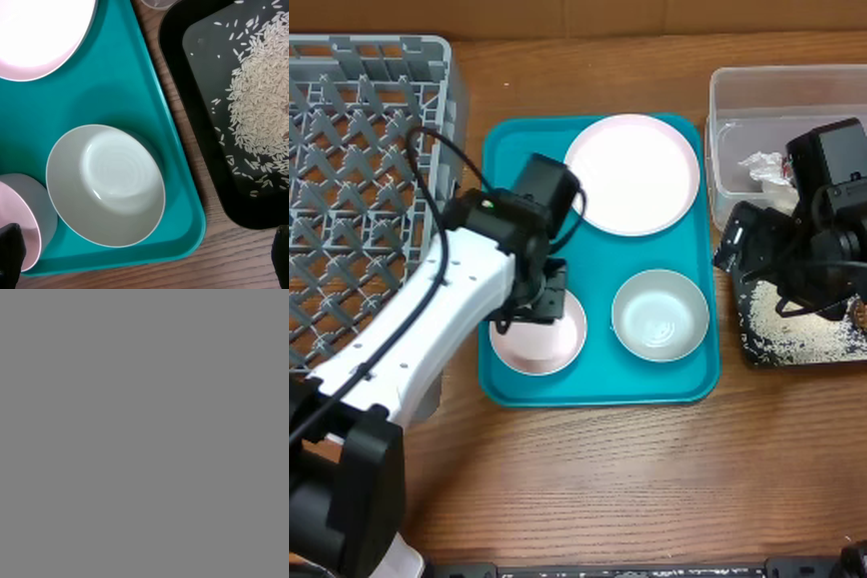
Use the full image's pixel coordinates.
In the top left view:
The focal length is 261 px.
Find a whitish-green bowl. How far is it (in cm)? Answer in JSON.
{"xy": [105, 185], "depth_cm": 28.9}
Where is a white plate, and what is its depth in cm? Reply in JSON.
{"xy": [21, 36], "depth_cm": 27.3}
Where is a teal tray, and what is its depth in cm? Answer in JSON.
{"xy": [169, 161], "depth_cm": 26.0}
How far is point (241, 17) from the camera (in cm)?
21.0
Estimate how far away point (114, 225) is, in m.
0.274
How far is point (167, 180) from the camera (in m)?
0.267
